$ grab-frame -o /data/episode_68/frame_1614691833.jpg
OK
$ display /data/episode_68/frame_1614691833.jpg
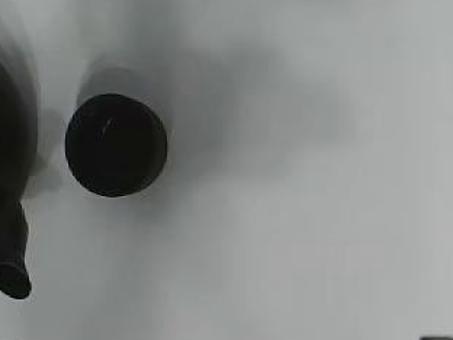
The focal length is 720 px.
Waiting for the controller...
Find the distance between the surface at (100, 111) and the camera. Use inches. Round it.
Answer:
15
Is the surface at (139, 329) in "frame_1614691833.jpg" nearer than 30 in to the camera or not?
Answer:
Yes
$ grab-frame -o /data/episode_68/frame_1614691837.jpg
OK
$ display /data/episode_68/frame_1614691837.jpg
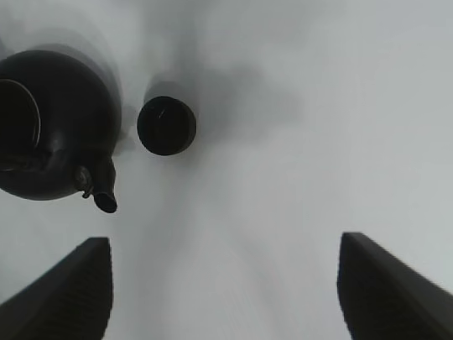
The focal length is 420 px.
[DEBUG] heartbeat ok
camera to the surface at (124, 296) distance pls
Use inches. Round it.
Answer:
16
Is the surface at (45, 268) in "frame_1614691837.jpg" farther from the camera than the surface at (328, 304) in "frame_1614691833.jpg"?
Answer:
Yes
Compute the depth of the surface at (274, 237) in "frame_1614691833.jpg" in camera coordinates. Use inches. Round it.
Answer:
15
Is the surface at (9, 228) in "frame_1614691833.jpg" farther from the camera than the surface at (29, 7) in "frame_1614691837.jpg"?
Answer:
No
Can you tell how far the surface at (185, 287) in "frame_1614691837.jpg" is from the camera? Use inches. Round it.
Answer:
16
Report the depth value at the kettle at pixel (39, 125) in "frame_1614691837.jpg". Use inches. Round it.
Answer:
13
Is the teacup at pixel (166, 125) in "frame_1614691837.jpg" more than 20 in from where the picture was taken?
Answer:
No
